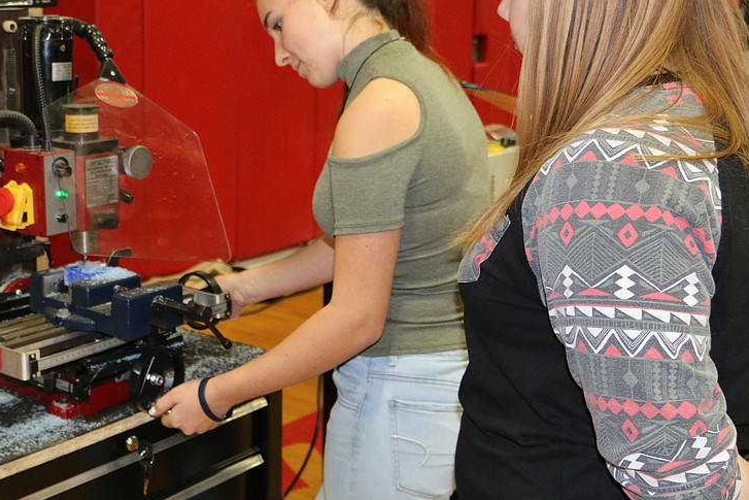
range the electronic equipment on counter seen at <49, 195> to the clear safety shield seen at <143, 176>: 18 cm
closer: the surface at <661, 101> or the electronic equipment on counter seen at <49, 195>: the surface at <661, 101>
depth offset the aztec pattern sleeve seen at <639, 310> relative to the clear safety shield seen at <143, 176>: -86 cm
